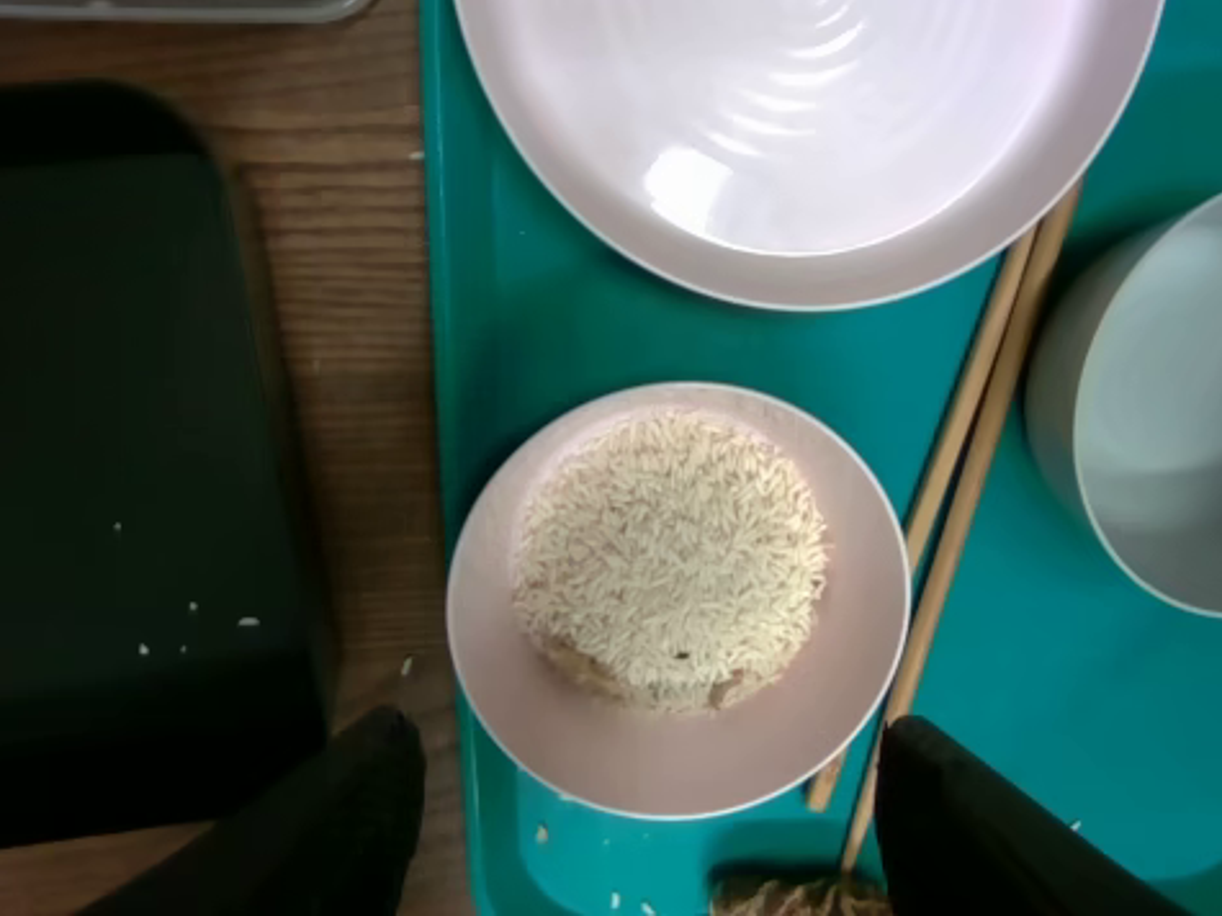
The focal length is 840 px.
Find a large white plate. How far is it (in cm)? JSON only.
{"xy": [809, 142], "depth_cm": 23.4}
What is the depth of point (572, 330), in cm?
24.3
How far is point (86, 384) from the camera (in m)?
0.232
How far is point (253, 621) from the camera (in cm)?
25.1
